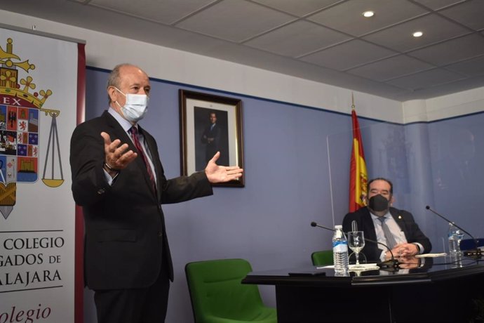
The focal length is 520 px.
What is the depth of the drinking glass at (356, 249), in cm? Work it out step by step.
Opposite edges: (355, 231), (357, 267)
True span ≈ 19.1 cm
Apparent span = √((357 - 355)² + (267 - 231)²) = 36 px
Distance from the camera = focal length · true span / apparent span = 520 · 19.1 / 36 = 275.9 cm
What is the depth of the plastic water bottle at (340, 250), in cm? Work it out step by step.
Opposite edges: (338, 225), (342, 276)
True span ≈ 25.5 cm
Apparent span = √((342 - 338)² + (276 - 225)²) = 51 px
Distance from the camera = focal length · true span / apparent span = 520 · 25.5 / 51 = 260.0 cm
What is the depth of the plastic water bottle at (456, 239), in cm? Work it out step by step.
Opposite edges: (456, 226), (454, 256)
True span ≈ 21.9 cm
Apparent span = √((456 - 454)² + (256 - 226)²) = 30 px
Distance from the camera = focal length · true span / apparent span = 520 · 21.9 / 30 = 379.6 cm
